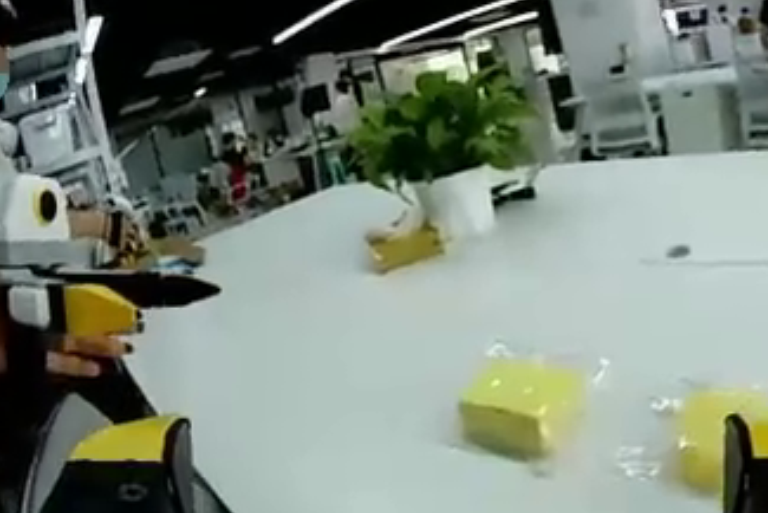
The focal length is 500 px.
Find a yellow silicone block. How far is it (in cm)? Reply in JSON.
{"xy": [518, 407], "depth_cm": 36.6}
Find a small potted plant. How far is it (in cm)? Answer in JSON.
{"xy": [431, 140], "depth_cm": 83.1}
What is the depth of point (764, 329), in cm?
41.7
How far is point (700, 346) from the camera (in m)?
0.433
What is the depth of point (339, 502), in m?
0.348
